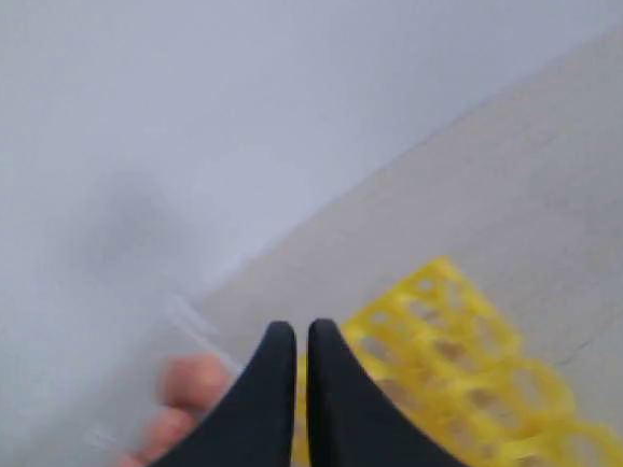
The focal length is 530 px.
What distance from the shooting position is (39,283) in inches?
28.26

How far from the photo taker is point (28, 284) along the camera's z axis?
717 mm

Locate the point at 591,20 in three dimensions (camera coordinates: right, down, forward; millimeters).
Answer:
(324, -247, 618)

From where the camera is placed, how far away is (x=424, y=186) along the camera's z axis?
593 mm

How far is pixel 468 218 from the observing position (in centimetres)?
49.8

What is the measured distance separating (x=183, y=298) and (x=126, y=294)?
0.077 m

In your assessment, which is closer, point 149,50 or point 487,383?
point 487,383

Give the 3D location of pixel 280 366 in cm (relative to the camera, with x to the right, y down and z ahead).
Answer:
(-0.5, 2.3, 9.4)

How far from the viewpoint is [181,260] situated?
0.722 m

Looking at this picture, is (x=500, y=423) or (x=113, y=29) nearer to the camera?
(x=500, y=423)

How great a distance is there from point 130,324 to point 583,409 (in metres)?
0.620

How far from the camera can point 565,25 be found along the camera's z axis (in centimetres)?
61.8

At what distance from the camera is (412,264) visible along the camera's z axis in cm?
50.1

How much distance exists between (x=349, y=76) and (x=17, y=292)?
0.524 meters

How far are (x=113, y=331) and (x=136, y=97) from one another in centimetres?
34.9

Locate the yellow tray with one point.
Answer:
[468, 379]

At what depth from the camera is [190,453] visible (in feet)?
0.226

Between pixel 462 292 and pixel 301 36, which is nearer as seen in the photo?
pixel 462 292
